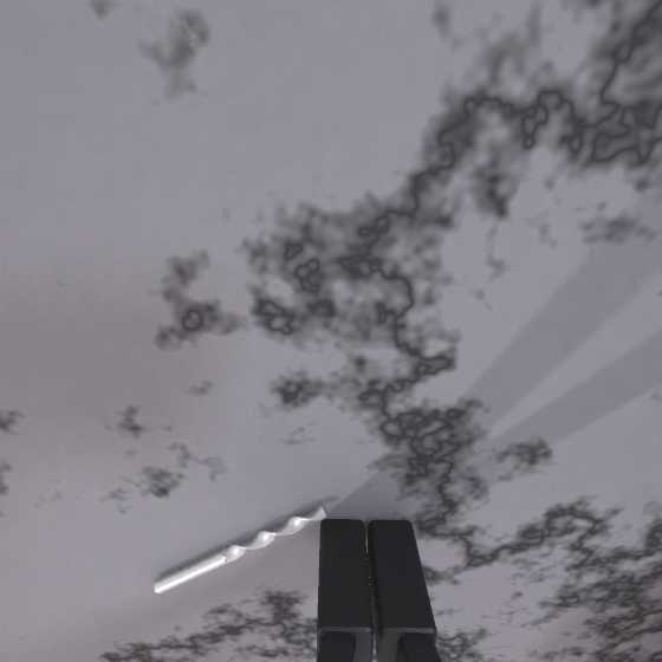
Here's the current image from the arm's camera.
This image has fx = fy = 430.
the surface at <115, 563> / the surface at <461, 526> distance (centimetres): 9.0
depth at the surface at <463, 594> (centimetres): 12.2
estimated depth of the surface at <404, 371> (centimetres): 8.4
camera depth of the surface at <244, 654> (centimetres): 13.7
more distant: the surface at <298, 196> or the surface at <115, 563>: surface at <115, 563>
